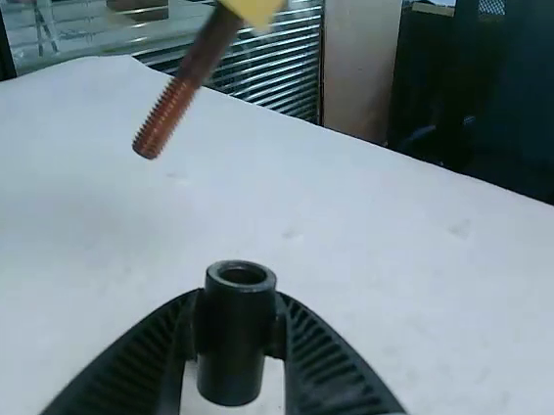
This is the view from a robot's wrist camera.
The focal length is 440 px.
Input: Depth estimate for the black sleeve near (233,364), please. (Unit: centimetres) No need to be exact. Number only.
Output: 12
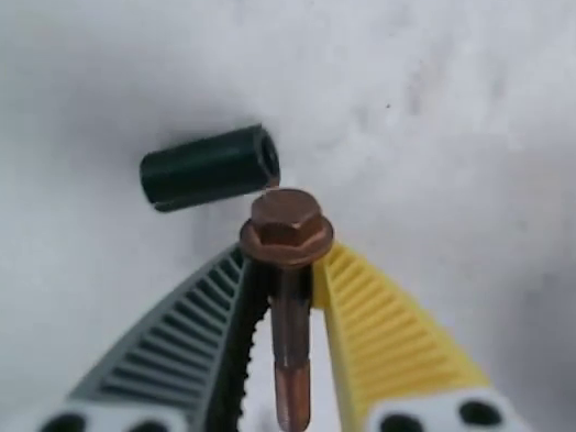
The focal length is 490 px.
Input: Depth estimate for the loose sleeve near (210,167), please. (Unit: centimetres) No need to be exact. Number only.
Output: 13
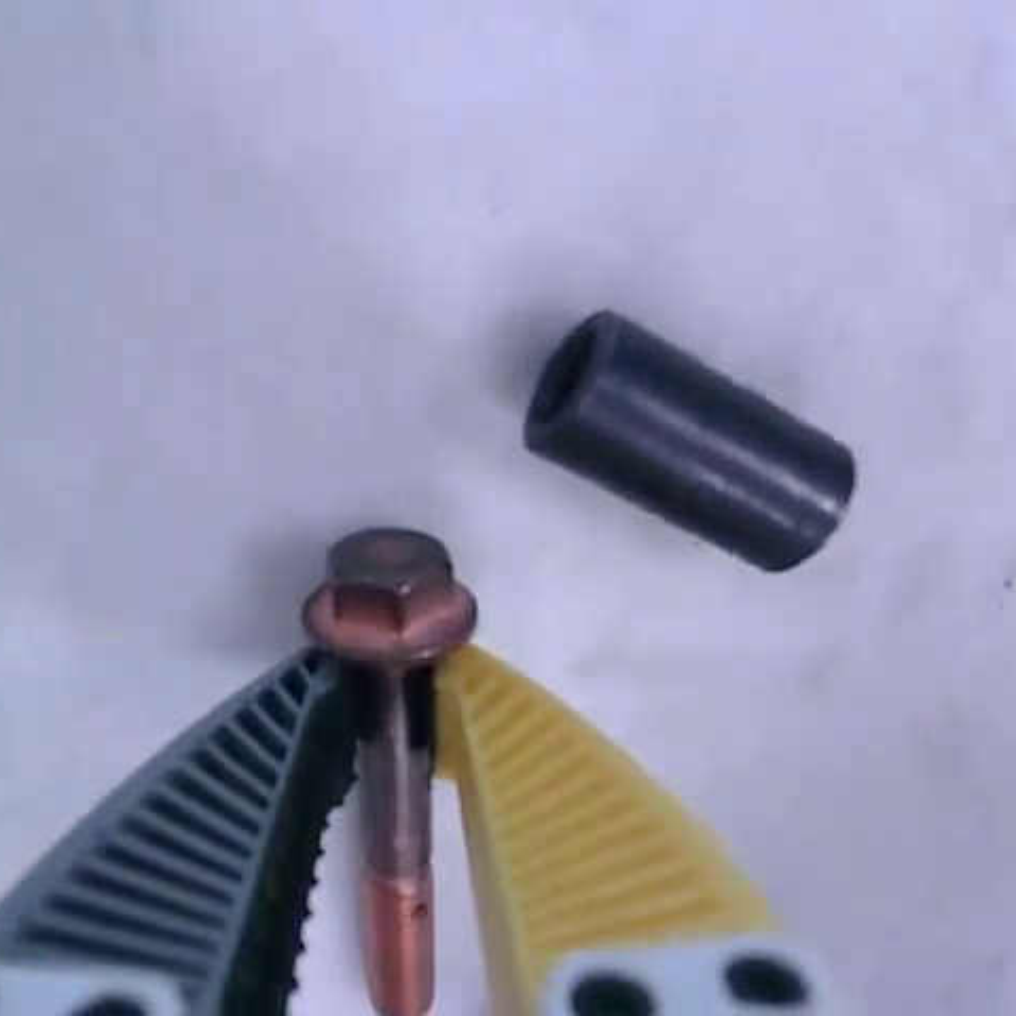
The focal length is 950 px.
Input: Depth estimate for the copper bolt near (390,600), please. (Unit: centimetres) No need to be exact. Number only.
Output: 11
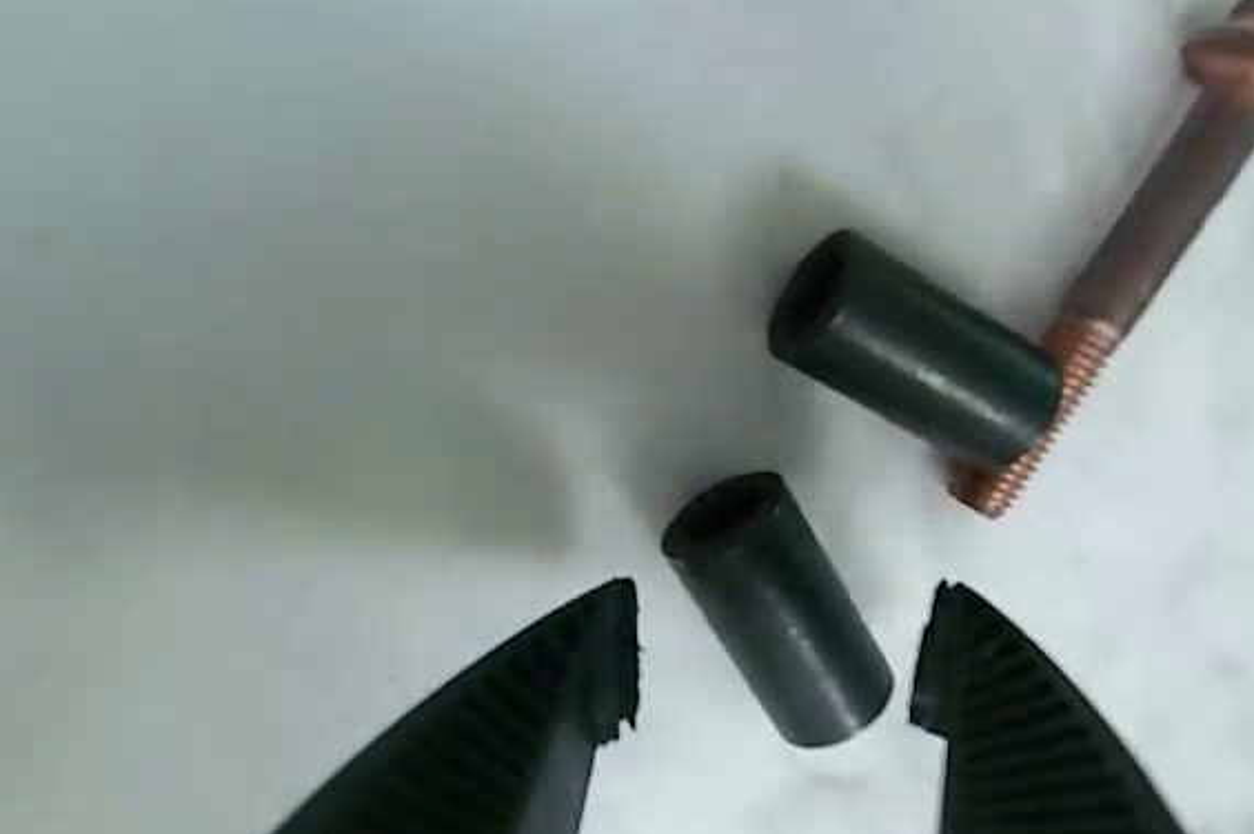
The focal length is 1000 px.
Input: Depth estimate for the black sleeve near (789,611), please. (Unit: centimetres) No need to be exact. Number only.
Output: 14
